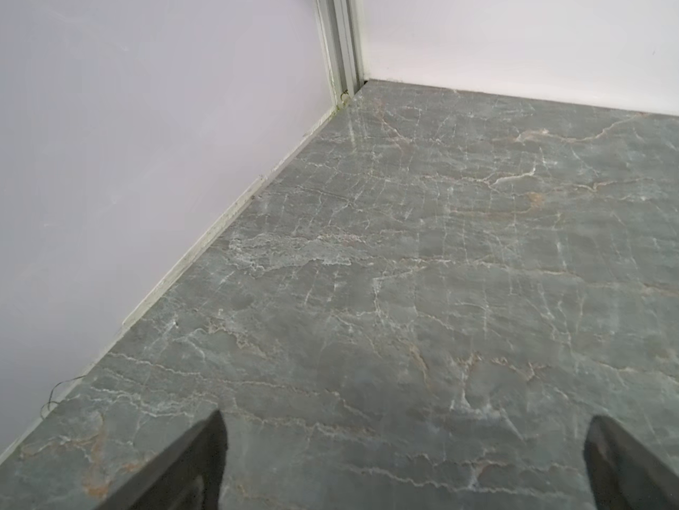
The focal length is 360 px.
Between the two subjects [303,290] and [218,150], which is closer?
[303,290]

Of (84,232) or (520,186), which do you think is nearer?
(84,232)

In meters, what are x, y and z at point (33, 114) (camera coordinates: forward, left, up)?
(0.217, 0.160, 0.071)

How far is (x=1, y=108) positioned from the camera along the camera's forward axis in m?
0.21

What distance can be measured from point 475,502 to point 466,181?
0.686 feet

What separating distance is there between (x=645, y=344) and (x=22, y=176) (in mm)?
345

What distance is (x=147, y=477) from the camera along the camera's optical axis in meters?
0.08

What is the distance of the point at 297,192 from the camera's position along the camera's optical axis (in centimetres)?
31.4

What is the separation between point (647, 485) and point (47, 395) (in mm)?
287

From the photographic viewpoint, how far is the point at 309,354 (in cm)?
21.4

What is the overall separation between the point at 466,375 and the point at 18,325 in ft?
0.80

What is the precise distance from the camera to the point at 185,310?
0.26m

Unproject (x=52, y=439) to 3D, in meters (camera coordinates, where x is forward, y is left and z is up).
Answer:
(0.216, 0.145, -0.088)

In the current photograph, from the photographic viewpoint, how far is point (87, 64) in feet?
0.76

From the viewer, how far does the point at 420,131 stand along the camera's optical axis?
0.34m

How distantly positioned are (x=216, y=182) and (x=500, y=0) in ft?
1.06

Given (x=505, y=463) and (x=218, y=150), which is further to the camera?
(x=218, y=150)

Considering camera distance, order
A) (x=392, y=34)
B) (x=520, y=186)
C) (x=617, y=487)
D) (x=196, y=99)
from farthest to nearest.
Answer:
(x=392, y=34) > (x=196, y=99) > (x=520, y=186) > (x=617, y=487)

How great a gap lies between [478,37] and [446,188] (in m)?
0.20

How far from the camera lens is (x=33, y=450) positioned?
21.5 cm

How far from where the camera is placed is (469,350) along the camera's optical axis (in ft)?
0.64

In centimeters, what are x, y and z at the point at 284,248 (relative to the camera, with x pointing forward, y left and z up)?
(27.4, 3.8, 0.5)

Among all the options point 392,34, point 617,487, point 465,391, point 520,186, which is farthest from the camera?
point 392,34
